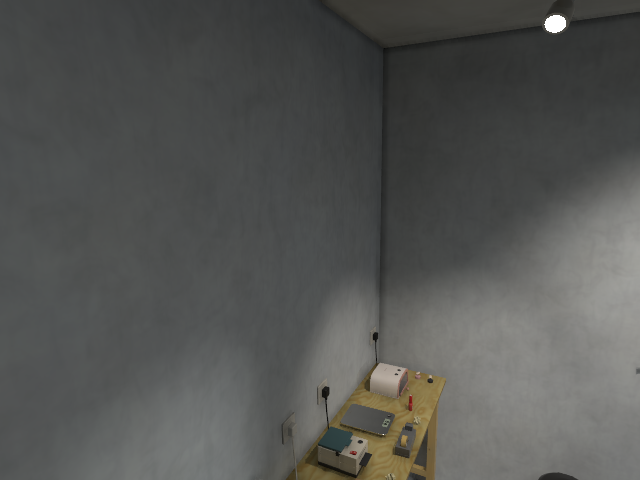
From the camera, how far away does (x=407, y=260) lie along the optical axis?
228.7 cm

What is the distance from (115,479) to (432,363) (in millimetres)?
1817

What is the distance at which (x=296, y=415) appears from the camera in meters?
1.590

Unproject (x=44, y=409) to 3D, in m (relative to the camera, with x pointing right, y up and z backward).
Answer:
(-0.495, -0.304, -0.732)

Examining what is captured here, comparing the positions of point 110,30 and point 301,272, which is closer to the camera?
point 110,30

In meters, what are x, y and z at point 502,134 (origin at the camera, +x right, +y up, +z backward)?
(0.878, 0.508, -1.962)

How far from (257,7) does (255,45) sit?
0.356ft

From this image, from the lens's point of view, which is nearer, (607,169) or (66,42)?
(66,42)

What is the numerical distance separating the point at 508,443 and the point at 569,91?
71.08 inches

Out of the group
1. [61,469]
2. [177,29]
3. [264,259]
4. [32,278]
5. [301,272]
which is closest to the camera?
[32,278]

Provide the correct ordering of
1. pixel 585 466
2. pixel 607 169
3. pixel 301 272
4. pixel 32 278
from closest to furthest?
pixel 32 278, pixel 301 272, pixel 607 169, pixel 585 466

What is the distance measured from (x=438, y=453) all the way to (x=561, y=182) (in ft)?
5.458

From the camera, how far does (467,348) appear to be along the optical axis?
221.8 centimetres

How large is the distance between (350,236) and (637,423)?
160.4cm

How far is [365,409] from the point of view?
6.385 feet

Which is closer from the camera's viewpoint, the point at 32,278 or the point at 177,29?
the point at 32,278

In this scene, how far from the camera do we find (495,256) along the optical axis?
207.1cm

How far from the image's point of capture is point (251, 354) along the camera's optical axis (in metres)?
1.290

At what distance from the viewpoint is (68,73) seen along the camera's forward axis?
72.6 centimetres

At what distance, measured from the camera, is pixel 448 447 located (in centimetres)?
236.8

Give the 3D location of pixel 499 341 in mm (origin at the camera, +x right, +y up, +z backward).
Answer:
(939, -531, -2134)

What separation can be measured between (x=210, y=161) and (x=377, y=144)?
4.266 ft

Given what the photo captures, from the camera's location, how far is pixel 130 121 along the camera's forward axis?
84.4 centimetres
